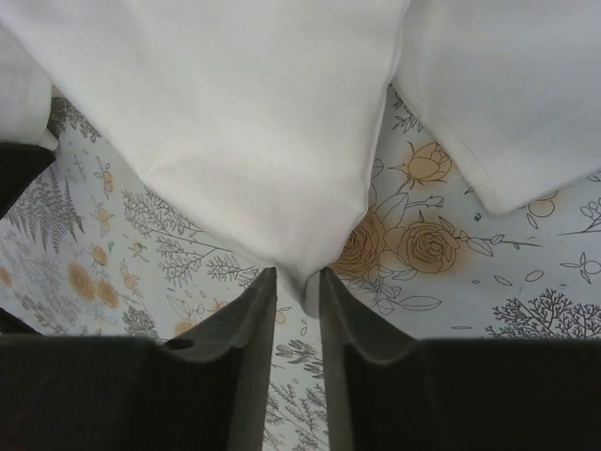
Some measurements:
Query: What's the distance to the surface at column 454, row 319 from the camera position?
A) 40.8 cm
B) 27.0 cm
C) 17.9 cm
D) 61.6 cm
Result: C)
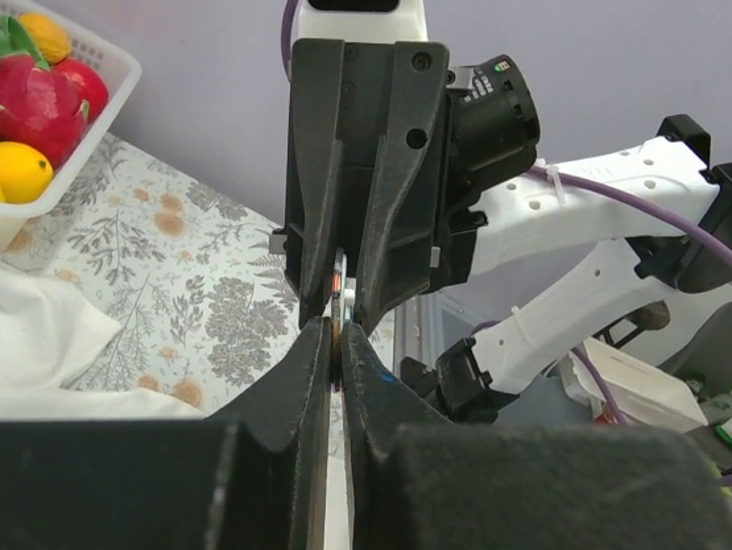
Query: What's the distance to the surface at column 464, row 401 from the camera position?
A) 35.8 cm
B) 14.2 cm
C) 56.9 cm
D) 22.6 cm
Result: C)
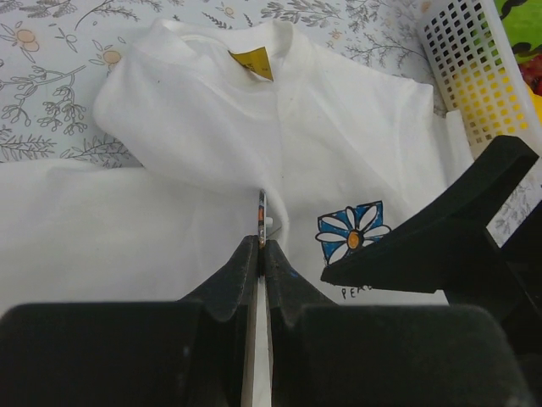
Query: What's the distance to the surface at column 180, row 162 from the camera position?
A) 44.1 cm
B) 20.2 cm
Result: B)
